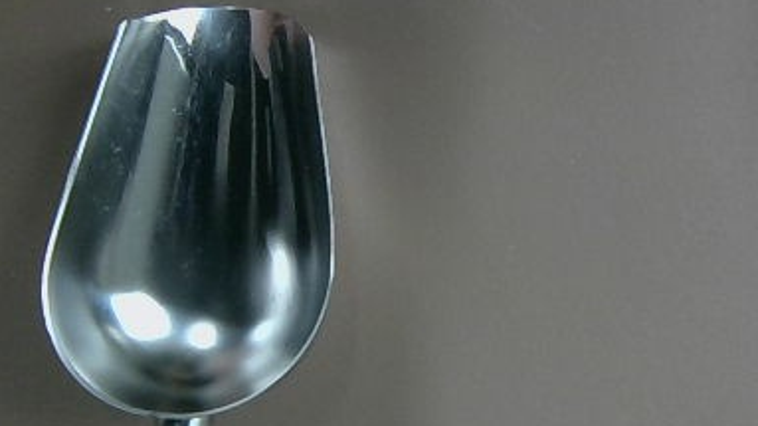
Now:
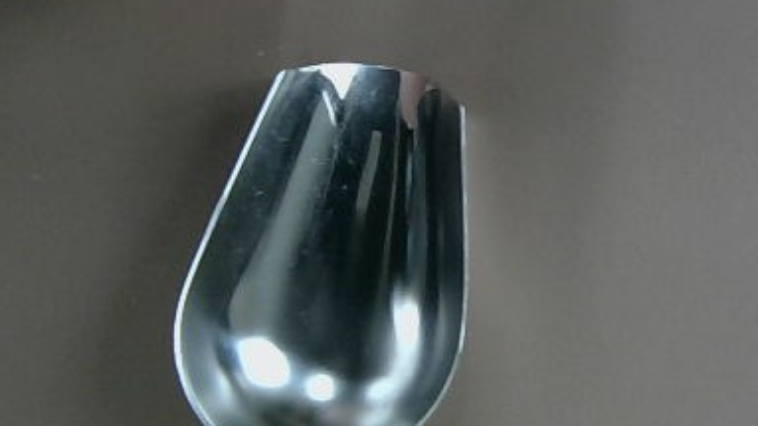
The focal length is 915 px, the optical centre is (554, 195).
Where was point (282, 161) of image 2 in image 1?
[135, 113]
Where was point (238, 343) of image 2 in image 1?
[112, 300]
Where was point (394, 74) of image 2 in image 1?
[244, 13]
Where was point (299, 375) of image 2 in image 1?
[180, 326]
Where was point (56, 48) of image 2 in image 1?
out of view
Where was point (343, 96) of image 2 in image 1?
[190, 41]
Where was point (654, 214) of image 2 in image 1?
[525, 127]
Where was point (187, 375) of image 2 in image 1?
[59, 335]
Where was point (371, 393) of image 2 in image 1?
[255, 336]
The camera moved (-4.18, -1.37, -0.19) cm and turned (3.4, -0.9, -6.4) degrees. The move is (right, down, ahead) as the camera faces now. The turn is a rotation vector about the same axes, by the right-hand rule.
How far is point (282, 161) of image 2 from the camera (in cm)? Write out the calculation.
Same point in image 1: (135, 113)
Lens distortion: small
Without the rotation = (135, 113) rotated by (-3.4, 0.9, 6.4) degrees = (163, 123)
Parallax in x = 163 - 282 = -119 px
Pixels from centre = 163 - 554 = -391 px
Depth = (focal length * move right - pixels from centre * move ahead) / parallax = (915 * (-4.18) - (-391) * (-0.19)) / (-119) = (-3824.7 - 74.29) / (-119) = -3898.99 / (-119) = 32.8 cm
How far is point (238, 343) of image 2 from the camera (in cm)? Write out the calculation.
Same point in image 1: (112, 300)
Lens distortion: small
Without the rotation = (112, 300) rotated by (-3.4, 0.9, 6.4) degrees = (115, 305)
Parallax in x = 115 - 238 = -123 px
Pixels from centre = 115 - 554 = -439 px
Depth = (focal length * move right - pixels from centre * move ahead) / parallax = (915 * (-4.18) - (-439) * (-0.19)) / (-123) = (-3824.7 - 83.41) / (-123) = -3908.11 / (-123) = 31.8 cm
